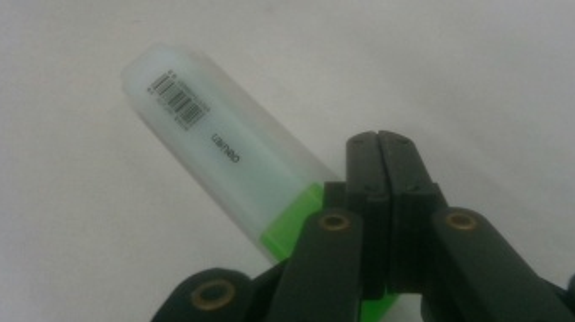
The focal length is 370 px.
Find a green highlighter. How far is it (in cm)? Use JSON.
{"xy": [175, 87], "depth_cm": 12.7}
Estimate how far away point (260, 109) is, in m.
0.14
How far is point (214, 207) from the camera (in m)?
0.13
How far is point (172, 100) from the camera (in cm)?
12.6
